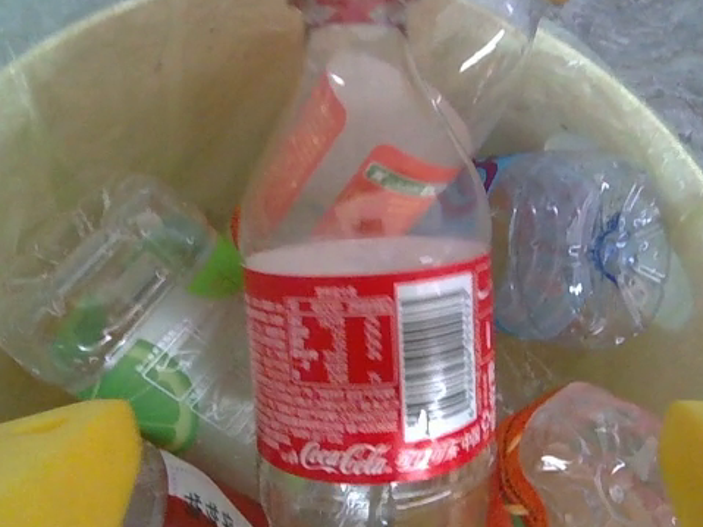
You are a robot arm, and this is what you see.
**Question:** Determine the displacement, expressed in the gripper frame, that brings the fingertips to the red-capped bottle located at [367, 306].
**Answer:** Left: 6 millimeters; up: 5 millimeters; forward: 29 millimeters

